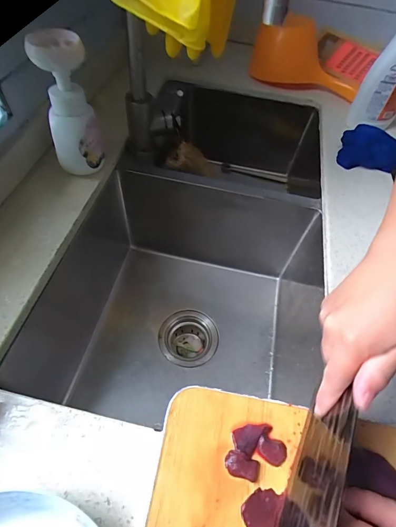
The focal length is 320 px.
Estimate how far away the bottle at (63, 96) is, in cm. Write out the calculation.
Edge pixels: (48, 28), (92, 174)
True size: about 21.3 cm
Apparent size = sqrt((92 - 48)^2 + (174 - 28)^2) = 152 px
Depth = focal length * true size / apparent size = 320 * 21.3 / 152 = 44.8 cm
